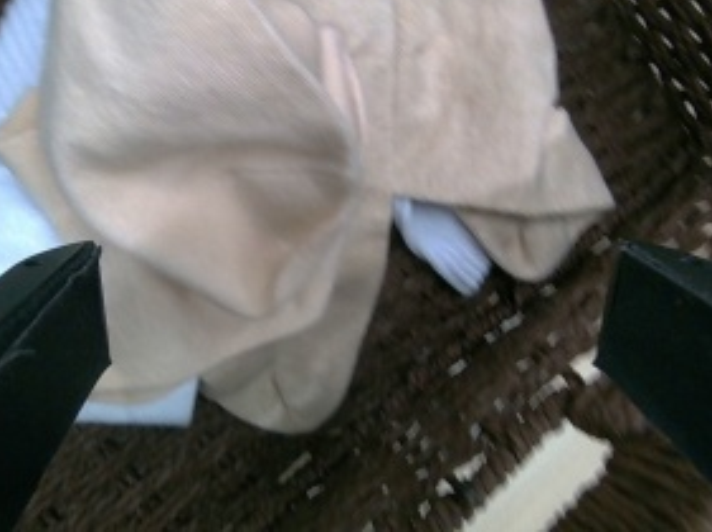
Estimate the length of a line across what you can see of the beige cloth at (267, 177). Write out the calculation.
Actual size: about 19.5 cm
Edges: (21, 177), (599, 177)
Size in the image = 599 - 21 = 578 px
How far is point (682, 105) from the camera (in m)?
0.234
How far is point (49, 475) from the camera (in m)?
0.173
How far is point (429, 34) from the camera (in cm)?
18.9
